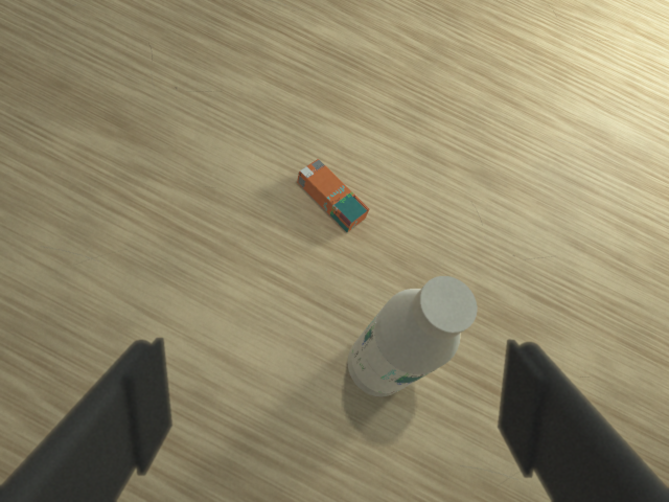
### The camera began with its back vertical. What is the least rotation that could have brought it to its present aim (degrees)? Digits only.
62

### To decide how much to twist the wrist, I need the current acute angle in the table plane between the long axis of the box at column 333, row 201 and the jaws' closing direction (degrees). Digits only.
46

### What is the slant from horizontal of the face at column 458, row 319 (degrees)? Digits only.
0

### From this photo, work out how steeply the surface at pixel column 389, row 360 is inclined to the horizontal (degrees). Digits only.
90

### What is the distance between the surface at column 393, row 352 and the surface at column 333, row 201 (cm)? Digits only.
16.7

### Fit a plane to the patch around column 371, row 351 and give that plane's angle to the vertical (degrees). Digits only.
0

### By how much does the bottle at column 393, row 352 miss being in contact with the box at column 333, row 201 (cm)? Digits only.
8.9

